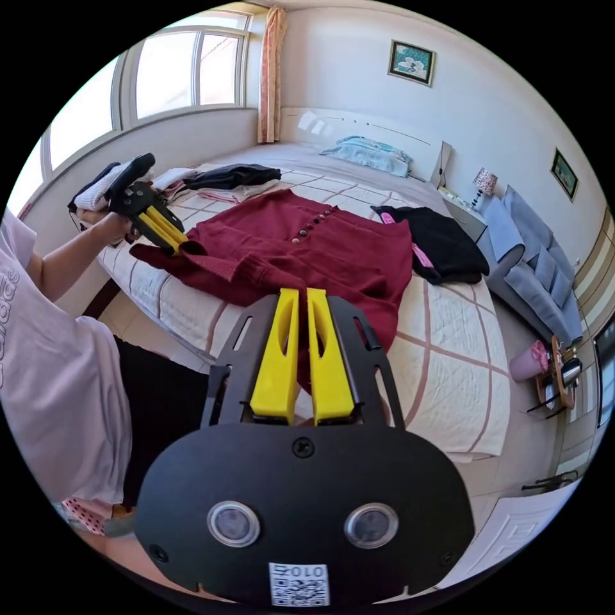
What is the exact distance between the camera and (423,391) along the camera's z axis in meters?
0.203

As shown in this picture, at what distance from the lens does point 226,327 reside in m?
0.256

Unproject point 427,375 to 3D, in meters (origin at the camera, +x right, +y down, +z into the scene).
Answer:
(0.174, 0.090, 0.213)

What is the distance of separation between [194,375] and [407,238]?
0.534 metres

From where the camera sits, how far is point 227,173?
0.404m

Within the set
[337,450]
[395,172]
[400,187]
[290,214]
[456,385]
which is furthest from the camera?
[395,172]

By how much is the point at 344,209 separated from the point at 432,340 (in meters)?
0.445

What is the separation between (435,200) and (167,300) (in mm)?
1321

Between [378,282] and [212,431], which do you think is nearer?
[212,431]

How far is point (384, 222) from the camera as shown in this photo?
45.6 cm

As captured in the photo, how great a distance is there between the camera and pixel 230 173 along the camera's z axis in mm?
404

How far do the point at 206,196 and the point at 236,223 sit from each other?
11.36 inches

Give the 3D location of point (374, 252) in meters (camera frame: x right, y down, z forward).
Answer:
(0.149, -0.132, 0.364)

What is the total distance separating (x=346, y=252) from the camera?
35.2 centimetres

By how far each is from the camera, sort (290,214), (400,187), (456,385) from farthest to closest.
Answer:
(400,187) → (290,214) → (456,385)

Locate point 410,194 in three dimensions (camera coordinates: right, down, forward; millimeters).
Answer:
(549, -622, 732)

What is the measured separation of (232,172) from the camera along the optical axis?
399 mm

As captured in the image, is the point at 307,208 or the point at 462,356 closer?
the point at 462,356

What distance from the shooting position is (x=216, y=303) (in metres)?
0.270

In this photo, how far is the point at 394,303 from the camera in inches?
10.07

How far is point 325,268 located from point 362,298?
85 mm

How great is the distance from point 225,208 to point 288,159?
0.847 meters

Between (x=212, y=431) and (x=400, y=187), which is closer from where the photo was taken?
(x=212, y=431)
